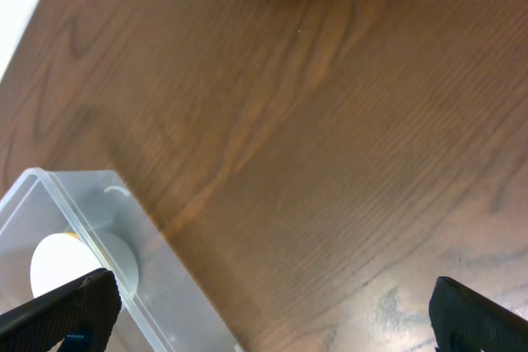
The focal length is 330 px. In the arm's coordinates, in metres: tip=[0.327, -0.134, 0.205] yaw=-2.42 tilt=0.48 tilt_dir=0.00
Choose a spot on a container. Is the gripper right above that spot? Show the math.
Container: pixel (27, 211)
Spot straight below the gripper: (358, 193)
Error right in the image ≈ -0.342 m
Error up in the image ≈ -0.032 m
Image right, in the arm's axes = (cos(yaw), sin(yaw)) = (cos(-2.42), sin(-2.42)) = (-0.751, -0.661)
Image up, in the arm's axes = (-sin(yaw), cos(yaw)) = (0.661, -0.751)
Move = error right × image right + error up × image up = -0.342 × (-0.751, -0.661) + (-0.032) × (0.661, -0.751) = (0.236, 0.250) m
New position = tip + move = (0.327, -0.134) + (0.236, 0.250) = (0.563, 0.116) m
Length of the move = √(0.236² + 0.250²) = 0.344 m
Lined up (within 0.02 m)? 0.344 ≥ 0.02, so no
